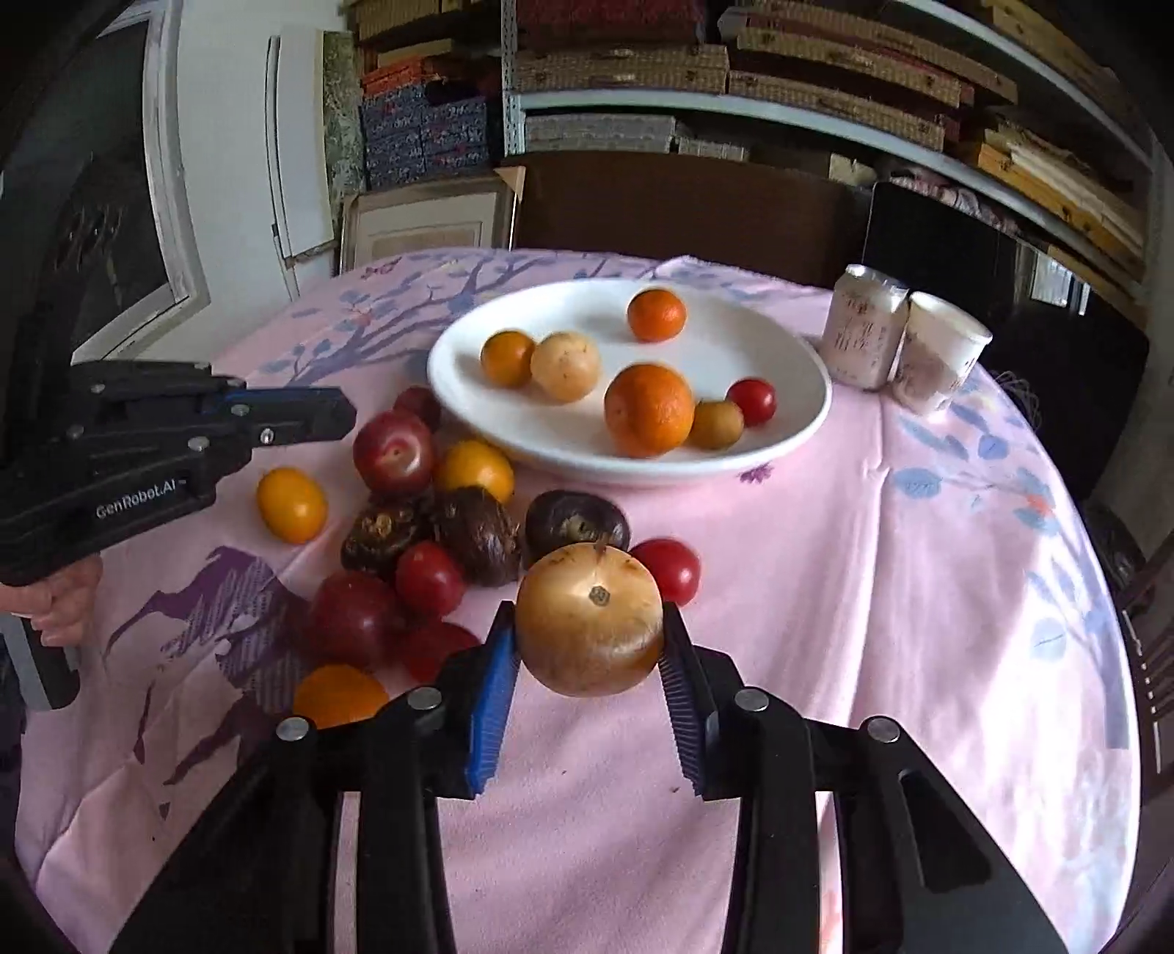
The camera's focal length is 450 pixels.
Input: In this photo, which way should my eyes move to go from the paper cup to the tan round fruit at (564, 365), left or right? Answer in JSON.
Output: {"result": "left"}
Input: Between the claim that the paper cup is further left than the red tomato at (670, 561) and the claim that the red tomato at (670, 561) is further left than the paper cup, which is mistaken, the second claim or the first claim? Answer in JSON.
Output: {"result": "the first claim"}
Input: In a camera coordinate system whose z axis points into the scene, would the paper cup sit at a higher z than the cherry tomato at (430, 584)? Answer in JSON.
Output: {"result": "yes"}
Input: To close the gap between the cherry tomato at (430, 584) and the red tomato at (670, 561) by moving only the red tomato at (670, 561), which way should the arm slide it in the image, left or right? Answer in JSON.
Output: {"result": "left"}
